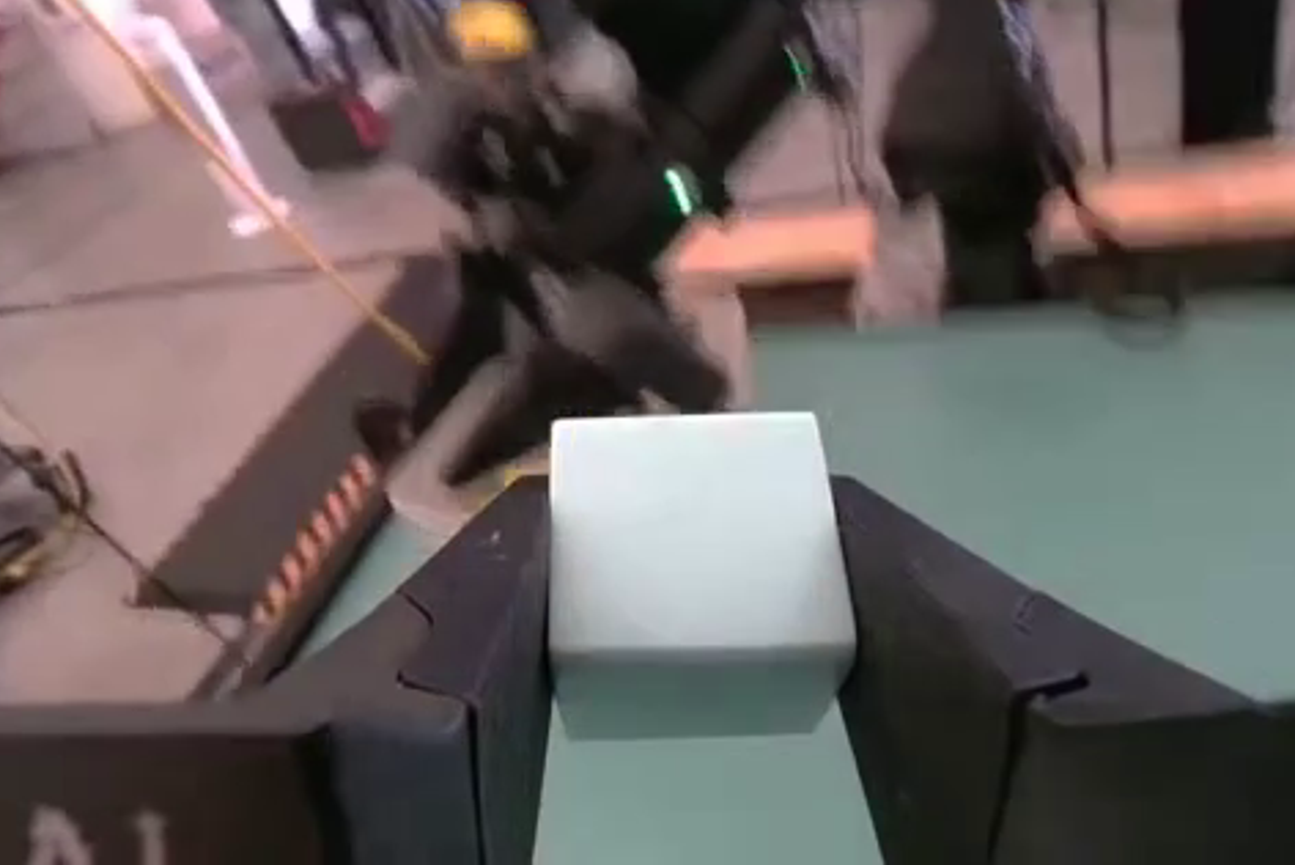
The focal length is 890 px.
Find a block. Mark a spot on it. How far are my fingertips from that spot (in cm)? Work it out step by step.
Where the fingertips would meet: pixel (682, 534), depth ≈ 11.0 cm
Block: pixel (698, 580), depth ≈ 9.0 cm
Forward = object depth − fingertip depth = 9.0 − 11.0 = -2.0 cm
Right of the fingertips ≈ 0.0 cm
Down from the fingertips ≈ 0.1 cm
Straight-line distance = √(forward² + right² + down²) = √((-2.0)² + 0.0² + 0.1²) = 2.0 cm
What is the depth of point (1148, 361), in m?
0.465
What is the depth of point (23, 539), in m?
2.465
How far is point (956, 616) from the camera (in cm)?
7.1
